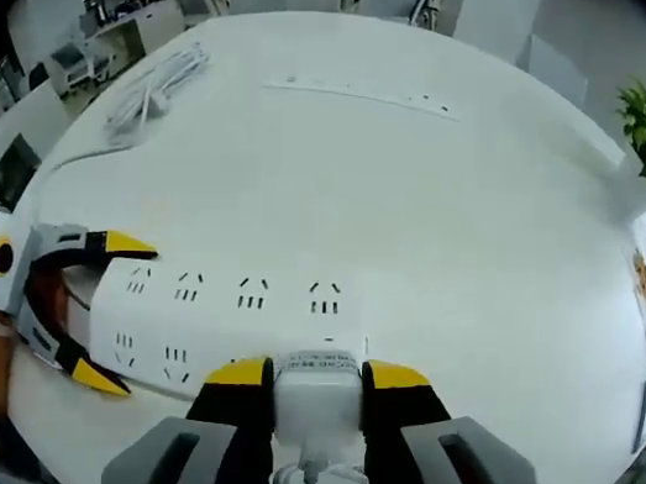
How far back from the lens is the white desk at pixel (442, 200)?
9.6 in.

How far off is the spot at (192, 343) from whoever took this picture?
5.7 in.

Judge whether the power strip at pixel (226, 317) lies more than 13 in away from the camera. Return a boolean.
False

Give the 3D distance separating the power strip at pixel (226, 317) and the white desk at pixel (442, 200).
8.8 in.

